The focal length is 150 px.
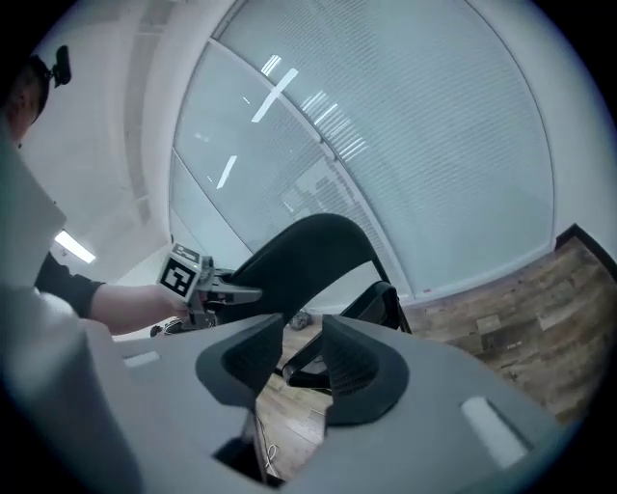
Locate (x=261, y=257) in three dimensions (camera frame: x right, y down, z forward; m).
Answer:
(-0.093, 0.024, 0.282)

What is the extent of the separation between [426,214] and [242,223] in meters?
1.38

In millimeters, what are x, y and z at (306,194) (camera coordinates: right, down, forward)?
(-14, -310, 864)

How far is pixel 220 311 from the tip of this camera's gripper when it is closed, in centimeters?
25.1

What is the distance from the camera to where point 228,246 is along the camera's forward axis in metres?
1.63

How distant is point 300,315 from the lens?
152.5cm

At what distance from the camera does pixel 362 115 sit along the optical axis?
508 mm

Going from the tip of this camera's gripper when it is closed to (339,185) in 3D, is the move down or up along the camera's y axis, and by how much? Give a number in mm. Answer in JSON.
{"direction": "up", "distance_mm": 375}

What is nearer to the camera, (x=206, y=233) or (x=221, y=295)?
(x=221, y=295)

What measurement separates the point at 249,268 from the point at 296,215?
74.9 cm

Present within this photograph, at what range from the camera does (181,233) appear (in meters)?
2.24

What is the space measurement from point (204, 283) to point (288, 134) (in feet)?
2.70

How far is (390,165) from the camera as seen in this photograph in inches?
22.97

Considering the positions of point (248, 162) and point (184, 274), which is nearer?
point (184, 274)

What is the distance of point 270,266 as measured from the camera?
0.28 meters

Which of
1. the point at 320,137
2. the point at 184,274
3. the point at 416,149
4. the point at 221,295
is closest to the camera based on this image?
the point at 184,274

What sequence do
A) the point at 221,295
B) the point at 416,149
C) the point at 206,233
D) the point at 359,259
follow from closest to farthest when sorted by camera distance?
the point at 221,295 → the point at 359,259 → the point at 416,149 → the point at 206,233

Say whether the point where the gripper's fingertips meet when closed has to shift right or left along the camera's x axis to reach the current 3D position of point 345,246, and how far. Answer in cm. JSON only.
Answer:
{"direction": "right", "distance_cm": 9.0}

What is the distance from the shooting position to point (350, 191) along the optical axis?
0.74 metres

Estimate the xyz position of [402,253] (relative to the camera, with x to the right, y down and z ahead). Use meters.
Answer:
(0.564, 0.049, 0.783)

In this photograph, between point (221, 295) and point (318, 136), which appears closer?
point (221, 295)

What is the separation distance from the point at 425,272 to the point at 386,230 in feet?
1.32

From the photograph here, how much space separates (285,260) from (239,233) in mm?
1287

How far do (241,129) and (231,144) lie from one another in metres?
0.14

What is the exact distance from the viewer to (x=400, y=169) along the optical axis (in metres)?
0.57

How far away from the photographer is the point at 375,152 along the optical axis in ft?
1.91

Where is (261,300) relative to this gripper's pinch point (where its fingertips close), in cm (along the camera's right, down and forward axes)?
(-9.0, 6.2, 17.8)
